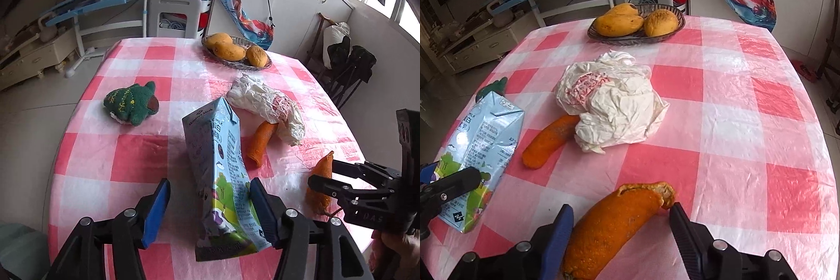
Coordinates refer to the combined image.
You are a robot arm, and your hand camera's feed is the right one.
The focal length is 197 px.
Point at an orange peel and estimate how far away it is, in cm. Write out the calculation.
Position in the image: (614, 229)
Edges: (587, 211), (622, 247)
Apparent span = √((622 − 587)² + (247 − 211)²) = 50 px
Actual span ≈ 2.8 cm
Depth = focal length × actual span / apparent span = 197 × 2.8 / 50 = 11.0 cm
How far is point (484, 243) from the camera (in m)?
0.13
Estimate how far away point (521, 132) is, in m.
0.19
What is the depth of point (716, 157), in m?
0.13
